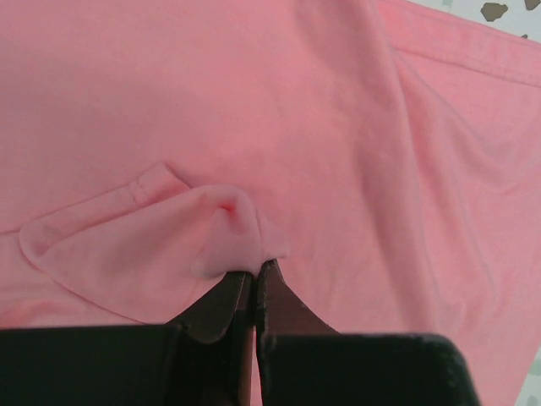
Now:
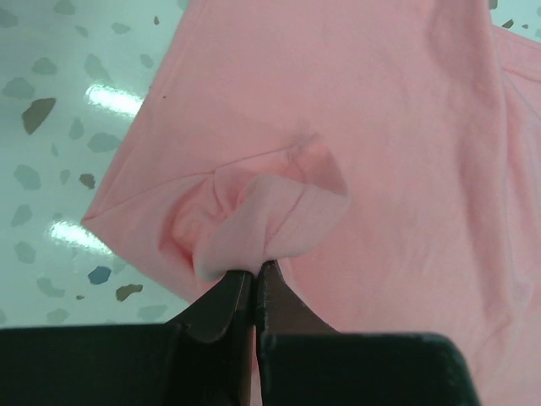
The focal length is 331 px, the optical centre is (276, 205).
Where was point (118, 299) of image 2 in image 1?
out of view
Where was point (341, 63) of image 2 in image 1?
[176, 66]
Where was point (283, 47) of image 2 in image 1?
[88, 52]
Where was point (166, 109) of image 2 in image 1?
out of view
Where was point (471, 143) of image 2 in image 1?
[370, 150]
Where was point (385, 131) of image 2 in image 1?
[254, 148]
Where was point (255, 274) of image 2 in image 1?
on the gripper
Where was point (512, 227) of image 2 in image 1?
[433, 243]
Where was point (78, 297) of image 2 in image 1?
out of view
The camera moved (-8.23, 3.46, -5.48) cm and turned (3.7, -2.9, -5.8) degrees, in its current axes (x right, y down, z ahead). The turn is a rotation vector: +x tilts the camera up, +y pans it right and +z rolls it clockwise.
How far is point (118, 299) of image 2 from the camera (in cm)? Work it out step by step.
Same point in image 1: out of view, so can't triangulate
Depth by eye ≈ 23.1 cm
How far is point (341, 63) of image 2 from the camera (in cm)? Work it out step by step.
Same point in image 1: (176, 66)
Lens distortion: small
Without the rotation = (176, 66) rotated by (-3.7, 2.9, 5.8) degrees = (209, 84)
Disparity in x = 209 - 341 = -132 px
Pixels from centre = 209 - 276 = -67 px
Depth = (focal length · move right - pixels from centre · move ahead) / disparity = (331 · (-8.23) - (-67) · (-5.48)) / (-132) = (-2724.13 - 367.16) / (-132) = -3091.29 / (-132) = 23.4 cm
